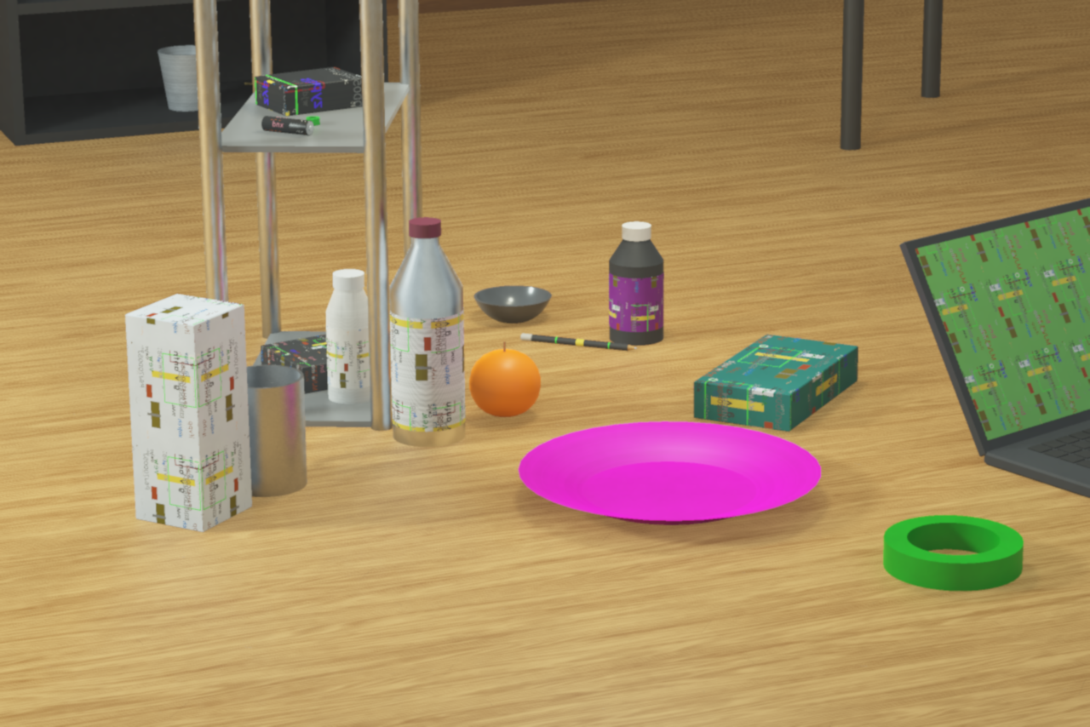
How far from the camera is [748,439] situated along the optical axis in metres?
2.572

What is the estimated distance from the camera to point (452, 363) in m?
2.606

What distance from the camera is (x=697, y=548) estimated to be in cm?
235.9

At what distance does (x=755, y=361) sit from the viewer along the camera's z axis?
108.11 inches

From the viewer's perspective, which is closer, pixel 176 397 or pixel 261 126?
pixel 176 397

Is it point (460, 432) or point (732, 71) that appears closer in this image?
point (460, 432)

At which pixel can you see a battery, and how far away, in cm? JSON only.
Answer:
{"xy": [287, 125], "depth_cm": 264.5}

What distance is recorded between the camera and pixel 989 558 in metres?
2.265

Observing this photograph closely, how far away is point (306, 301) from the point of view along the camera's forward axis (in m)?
3.103

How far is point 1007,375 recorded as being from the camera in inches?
102.41

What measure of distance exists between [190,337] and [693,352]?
0.712 metres

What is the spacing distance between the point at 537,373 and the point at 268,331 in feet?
1.291

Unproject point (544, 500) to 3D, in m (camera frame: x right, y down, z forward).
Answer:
(0.000, 0.120, 2.477)

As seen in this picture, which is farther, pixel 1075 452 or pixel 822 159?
pixel 822 159

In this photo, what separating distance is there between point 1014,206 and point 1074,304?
2.736 ft

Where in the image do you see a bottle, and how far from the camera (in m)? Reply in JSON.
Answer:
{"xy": [636, 289], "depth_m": 2.912}

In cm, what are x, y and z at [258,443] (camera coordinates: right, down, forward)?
(-25.2, 7.1, 247.5)

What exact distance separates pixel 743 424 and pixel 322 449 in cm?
40.0

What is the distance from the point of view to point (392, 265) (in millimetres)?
3250
